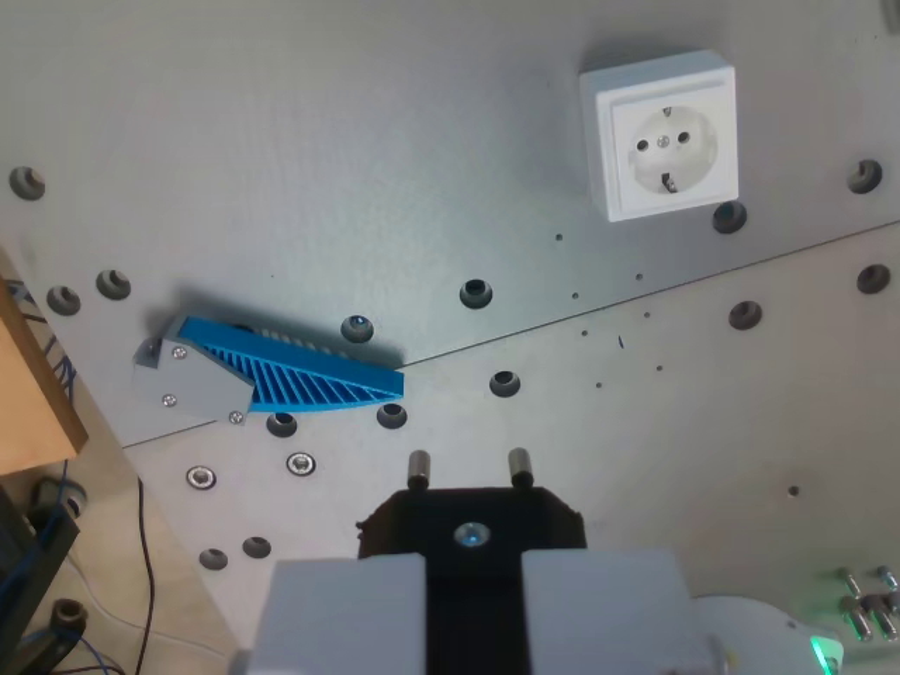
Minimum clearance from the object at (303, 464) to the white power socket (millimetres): 234mm
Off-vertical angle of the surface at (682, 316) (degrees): 90 degrees
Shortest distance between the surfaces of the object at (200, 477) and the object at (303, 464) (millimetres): 46mm
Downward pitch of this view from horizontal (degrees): 63 degrees
